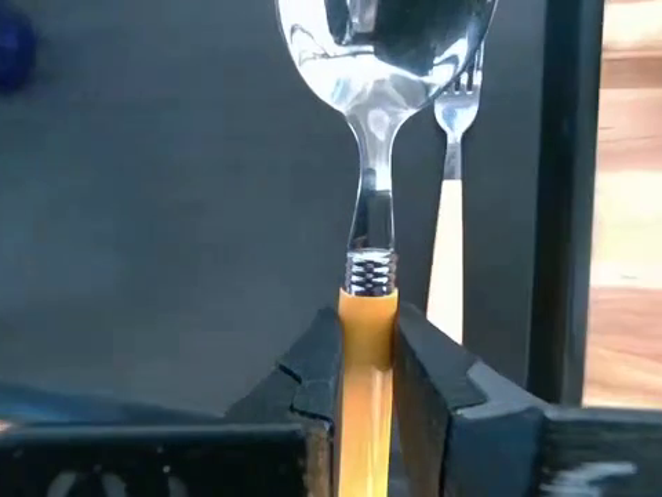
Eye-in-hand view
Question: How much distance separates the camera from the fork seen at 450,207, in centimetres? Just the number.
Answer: 24.5

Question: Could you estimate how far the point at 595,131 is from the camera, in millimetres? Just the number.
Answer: 217

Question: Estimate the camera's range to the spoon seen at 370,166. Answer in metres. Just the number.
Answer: 0.097

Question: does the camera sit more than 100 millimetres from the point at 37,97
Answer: Yes.

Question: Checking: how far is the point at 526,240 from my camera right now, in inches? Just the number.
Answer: 9.4

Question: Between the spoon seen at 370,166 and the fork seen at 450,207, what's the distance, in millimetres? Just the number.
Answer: 159

